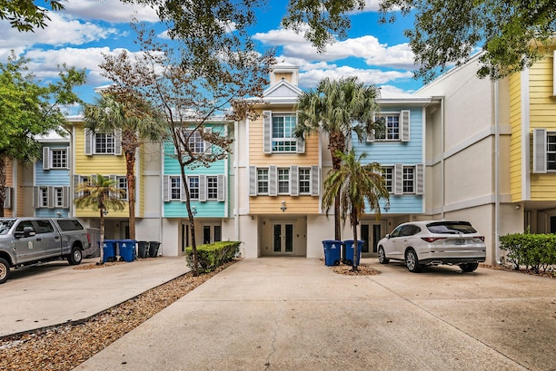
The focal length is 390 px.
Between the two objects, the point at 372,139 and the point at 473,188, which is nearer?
the point at 473,188

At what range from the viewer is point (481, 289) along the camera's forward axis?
9242mm

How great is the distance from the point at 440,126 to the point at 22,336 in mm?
20224

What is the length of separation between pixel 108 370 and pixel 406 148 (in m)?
19.5

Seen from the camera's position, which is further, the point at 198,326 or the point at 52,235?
the point at 52,235

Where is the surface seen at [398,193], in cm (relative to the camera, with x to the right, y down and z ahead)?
(651, 44, 2097)

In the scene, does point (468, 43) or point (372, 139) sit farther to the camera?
point (372, 139)

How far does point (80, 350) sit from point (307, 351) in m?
2.99

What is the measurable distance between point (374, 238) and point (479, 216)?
8.50 m

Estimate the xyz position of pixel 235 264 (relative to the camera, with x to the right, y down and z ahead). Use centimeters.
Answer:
(-185, 348, 1719)

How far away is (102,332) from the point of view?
240 inches

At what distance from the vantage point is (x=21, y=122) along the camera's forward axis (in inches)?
708

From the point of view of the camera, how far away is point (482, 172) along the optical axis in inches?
633

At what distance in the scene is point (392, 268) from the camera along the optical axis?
1432cm

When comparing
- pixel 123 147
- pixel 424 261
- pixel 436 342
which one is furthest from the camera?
pixel 123 147

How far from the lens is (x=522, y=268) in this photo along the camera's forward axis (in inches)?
543

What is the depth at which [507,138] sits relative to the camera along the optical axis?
50.3 feet

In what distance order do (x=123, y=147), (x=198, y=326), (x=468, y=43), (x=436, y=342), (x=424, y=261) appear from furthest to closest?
(x=123, y=147), (x=424, y=261), (x=468, y=43), (x=198, y=326), (x=436, y=342)

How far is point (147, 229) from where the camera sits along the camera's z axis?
23.1 metres

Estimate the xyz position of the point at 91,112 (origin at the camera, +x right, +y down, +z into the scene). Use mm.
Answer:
(-9042, -3568, 18959)

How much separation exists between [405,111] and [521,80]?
691 cm

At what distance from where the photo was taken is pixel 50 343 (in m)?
5.59

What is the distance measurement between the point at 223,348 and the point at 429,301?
4.74m
